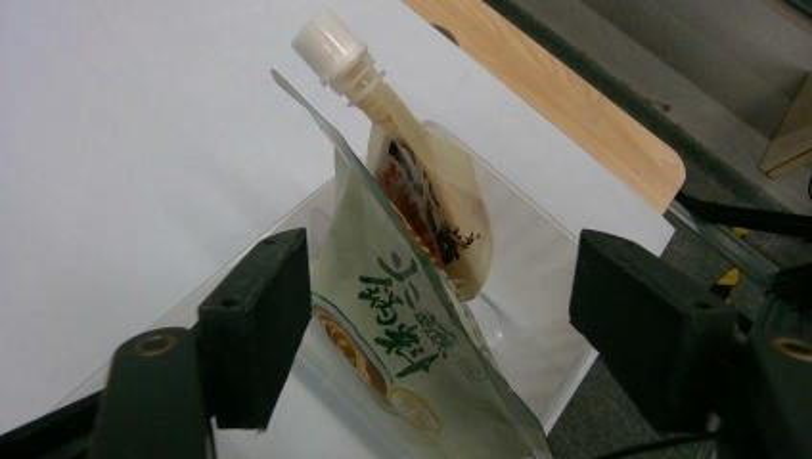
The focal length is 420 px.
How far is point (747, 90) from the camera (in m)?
1.36
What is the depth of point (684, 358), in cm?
6.8
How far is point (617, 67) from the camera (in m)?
1.29
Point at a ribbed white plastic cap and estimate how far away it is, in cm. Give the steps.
Pixel: (328, 46)
Edge pixels: (309, 24), (346, 67)
Span in the image = √((346 - 309)² + (67 - 24)²) = 57 px
Actual span ≈ 1.7 cm
Distance from the camera = focal length × actual span / span in the image = 420 × 1.7 / 57 = 12.5 cm
